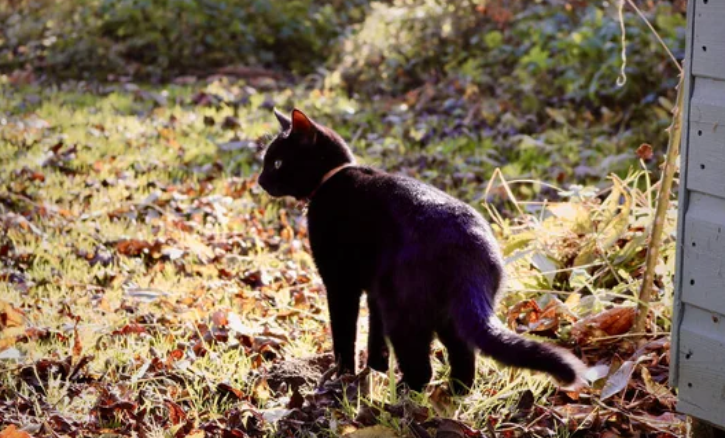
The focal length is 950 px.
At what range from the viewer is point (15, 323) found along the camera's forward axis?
12.4 ft

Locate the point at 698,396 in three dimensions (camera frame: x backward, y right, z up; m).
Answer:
(-2.71, 0.95, -0.50)

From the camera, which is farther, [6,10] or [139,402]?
[6,10]

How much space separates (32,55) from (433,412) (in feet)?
21.7

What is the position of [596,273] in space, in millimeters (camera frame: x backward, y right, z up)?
(-3754, 921, -216)

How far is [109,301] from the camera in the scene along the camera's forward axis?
13.4 feet

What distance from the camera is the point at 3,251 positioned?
4.55m

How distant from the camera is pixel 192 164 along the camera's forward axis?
6.16 metres

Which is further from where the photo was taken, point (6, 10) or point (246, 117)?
point (6, 10)

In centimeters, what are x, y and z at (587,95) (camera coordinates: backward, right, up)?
(-677, 159, 88)

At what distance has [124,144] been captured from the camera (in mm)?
6332

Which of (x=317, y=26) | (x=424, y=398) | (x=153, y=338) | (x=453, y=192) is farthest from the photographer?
(x=317, y=26)

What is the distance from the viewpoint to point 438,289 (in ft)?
9.49

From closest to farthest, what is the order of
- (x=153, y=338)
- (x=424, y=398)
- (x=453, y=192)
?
(x=424, y=398)
(x=153, y=338)
(x=453, y=192)

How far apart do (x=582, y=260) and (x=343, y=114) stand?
3.69m

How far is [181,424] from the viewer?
2993 millimetres

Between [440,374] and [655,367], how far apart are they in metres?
0.74

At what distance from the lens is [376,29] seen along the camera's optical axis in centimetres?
848

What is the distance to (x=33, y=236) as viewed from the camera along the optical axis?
4.74 m

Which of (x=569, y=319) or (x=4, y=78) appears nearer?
(x=569, y=319)

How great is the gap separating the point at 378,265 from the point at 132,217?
2369 millimetres

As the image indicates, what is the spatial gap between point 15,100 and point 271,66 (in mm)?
2507

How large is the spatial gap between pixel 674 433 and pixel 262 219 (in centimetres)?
296
